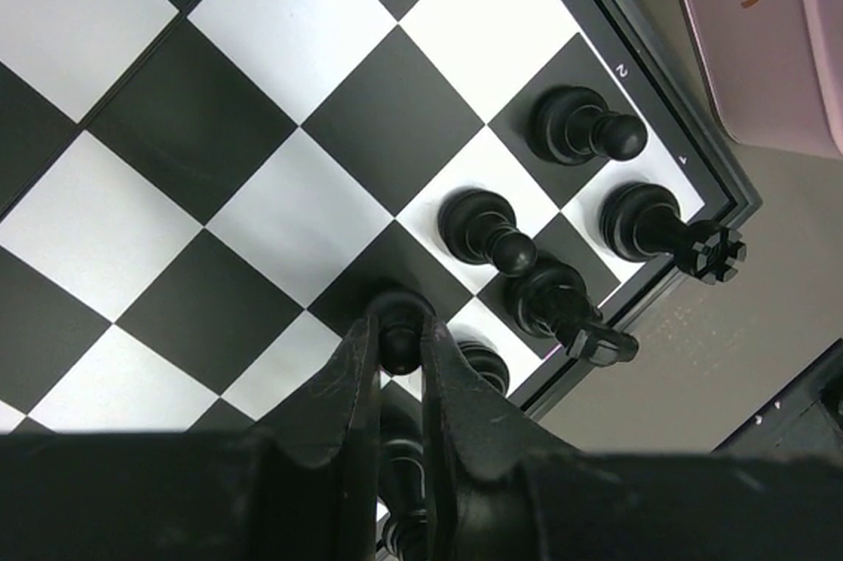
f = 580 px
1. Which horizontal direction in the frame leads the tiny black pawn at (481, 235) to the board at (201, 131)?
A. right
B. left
B
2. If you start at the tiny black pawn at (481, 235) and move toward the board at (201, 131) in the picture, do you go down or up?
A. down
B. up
B
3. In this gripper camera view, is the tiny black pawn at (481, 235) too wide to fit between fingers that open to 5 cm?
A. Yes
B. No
B
